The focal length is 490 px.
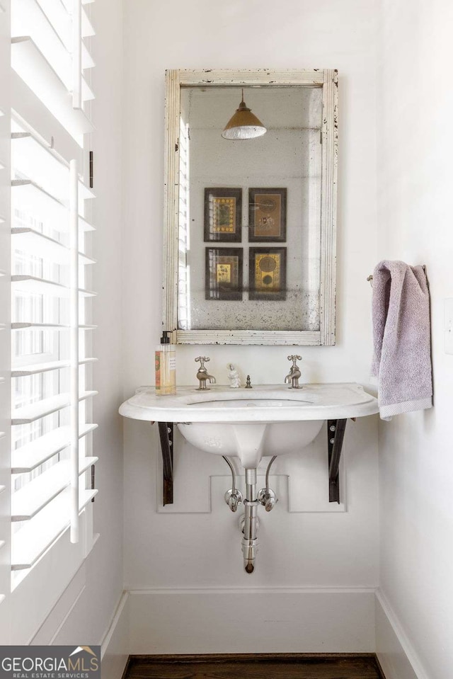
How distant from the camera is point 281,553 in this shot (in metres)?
1.61

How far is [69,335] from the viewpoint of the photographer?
3.76 feet

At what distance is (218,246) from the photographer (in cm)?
160

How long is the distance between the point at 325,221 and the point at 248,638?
53.8 inches

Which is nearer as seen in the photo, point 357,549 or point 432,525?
point 432,525

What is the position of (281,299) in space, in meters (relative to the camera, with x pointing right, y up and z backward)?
(0.18, 0.13, -1.61)

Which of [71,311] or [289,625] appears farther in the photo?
[289,625]

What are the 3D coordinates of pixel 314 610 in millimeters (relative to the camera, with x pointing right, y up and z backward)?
(283, -872, -1583)

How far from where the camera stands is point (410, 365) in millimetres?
1159

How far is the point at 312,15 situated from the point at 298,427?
135 cm

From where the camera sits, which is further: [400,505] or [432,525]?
[400,505]

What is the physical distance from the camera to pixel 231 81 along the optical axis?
5.21 ft

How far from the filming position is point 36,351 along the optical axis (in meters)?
1.01

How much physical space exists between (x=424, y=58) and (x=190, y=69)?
30.0 inches

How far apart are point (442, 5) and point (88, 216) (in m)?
0.93

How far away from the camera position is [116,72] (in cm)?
153

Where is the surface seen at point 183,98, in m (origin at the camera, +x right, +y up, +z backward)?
(-0.14, 0.78, -1.60)

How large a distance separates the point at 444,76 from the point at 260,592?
1.53 m

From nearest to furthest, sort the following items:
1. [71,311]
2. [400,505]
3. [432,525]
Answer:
1. [71,311]
2. [432,525]
3. [400,505]

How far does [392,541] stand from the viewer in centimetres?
147

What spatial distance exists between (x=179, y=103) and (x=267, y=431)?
3.54 feet

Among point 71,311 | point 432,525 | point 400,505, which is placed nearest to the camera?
point 71,311

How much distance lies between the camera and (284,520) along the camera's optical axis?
1612mm
